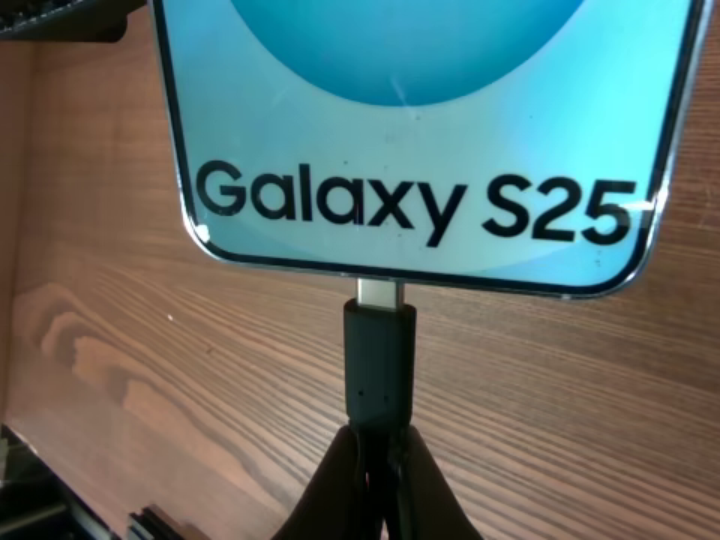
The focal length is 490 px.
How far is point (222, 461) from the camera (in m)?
0.425
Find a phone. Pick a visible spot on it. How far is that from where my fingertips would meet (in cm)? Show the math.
Where the fingertips would meet: pixel (377, 447), depth ≈ 9.5 cm
Phone: pixel (425, 141), depth ≈ 6.4 cm
Ahead = object depth - fingertip depth = 6.4 - 9.5 = -3.1 cm
Right of the fingertips ≈ 0.6 cm
Down from the fingertips ≈ -5.2 cm
Straight-line distance = sqrt(ahead^2 + right^2 + down^2) = sqrt((-3.1)^2 + 0.6^2 + (-5.2)^2) = 6.1 cm
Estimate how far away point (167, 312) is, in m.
0.475
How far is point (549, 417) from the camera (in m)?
0.264
